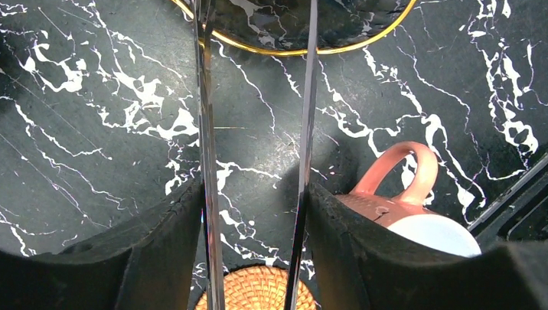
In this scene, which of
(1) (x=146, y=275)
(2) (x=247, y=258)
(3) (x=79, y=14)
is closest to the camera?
(1) (x=146, y=275)

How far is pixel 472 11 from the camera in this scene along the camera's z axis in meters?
0.283

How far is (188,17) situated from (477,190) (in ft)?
0.954

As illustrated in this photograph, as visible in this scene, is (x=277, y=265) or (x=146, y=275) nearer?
(x=146, y=275)

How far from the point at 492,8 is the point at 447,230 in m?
0.215

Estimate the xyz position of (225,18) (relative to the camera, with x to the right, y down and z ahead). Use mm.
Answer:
(-36, -101, 241)

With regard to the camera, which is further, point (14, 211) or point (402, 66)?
point (402, 66)

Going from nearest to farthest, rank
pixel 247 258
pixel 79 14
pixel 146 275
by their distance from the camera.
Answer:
pixel 146 275 → pixel 79 14 → pixel 247 258

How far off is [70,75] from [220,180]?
13.2cm

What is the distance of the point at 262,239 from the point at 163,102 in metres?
0.134

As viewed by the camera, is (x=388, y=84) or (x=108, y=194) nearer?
(x=108, y=194)

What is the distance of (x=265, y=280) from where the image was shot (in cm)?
27.3

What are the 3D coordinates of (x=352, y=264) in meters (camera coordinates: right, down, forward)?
(0.018, 0.025, 0.077)

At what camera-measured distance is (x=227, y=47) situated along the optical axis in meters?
0.246

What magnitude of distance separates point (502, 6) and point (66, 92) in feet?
1.178

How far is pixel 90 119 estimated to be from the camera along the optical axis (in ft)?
0.763

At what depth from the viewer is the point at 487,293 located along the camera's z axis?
0.038 m

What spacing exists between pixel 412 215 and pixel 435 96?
14.8 cm

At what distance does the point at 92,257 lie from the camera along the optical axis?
6.2 centimetres

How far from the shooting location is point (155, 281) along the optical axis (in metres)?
0.080

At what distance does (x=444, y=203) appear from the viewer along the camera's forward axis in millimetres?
304

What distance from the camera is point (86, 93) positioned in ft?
0.753

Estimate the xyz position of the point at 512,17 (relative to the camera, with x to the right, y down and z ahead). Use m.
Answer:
(0.206, -0.119, 0.292)
